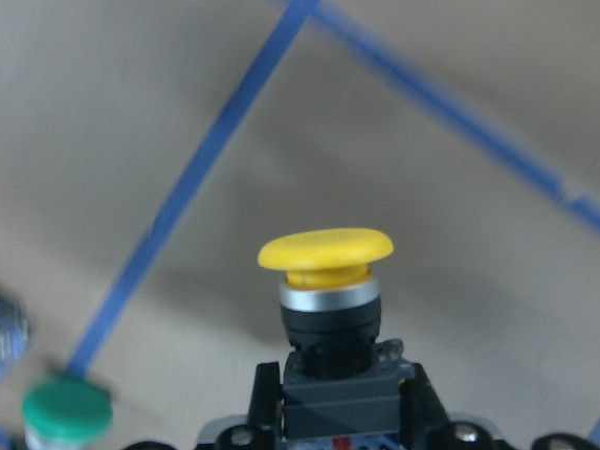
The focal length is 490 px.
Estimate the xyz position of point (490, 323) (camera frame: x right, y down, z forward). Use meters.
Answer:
(0.088, 0.045, 0.224)

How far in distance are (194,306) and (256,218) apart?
1.93 inches

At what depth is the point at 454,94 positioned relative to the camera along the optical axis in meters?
0.216

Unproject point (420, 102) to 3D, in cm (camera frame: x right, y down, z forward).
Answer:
(5.4, -5.5, 21.6)

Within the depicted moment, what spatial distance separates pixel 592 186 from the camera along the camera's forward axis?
0.220 m

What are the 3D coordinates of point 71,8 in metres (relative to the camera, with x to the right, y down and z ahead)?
(-0.100, -0.094, 0.210)

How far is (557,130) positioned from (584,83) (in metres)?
0.024

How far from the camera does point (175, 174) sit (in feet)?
0.710

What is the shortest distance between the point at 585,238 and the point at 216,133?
17.4 cm

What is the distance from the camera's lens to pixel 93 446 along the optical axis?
0.749 ft

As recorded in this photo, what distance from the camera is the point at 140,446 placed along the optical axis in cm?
10.7

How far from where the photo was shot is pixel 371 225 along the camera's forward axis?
219 millimetres

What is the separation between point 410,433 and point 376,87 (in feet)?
0.471

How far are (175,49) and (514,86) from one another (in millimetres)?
151

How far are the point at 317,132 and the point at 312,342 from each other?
0.110m

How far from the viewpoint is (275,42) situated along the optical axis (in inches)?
8.38

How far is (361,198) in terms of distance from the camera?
21.9 centimetres

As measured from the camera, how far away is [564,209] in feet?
0.724
